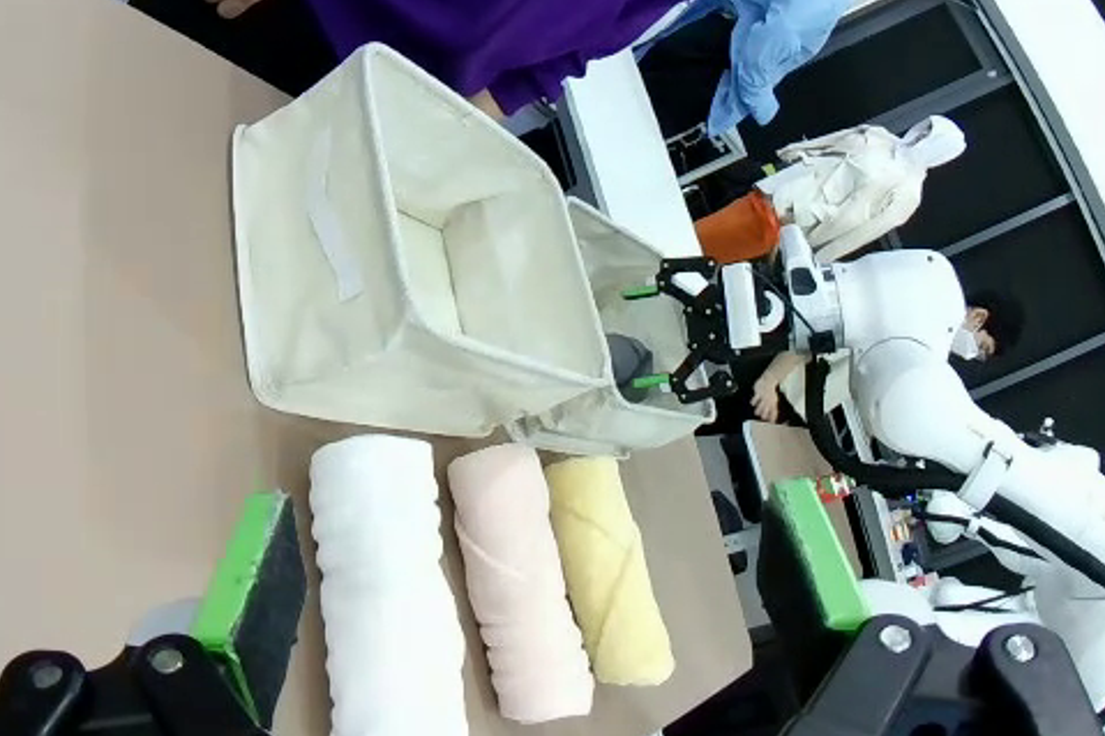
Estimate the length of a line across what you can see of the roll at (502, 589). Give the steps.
Actual size: about 7.2 cm
Edges: (469, 597), (561, 575)
Size in the image = sqrt((561 - 469)^2 + (597 - 575)^2) = 95 px
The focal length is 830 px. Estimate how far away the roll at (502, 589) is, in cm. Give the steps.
Depth = focal length * actual size / size in the image = 830 * 7.2 / 95 = 62.9 cm
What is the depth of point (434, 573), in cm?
48.6
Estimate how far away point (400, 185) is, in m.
0.710
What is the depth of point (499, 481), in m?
0.622
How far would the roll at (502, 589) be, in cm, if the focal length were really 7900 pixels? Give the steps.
Depth = focal length * actual size / size in the image = 7900 * 7.2 / 95 = 598.7 cm
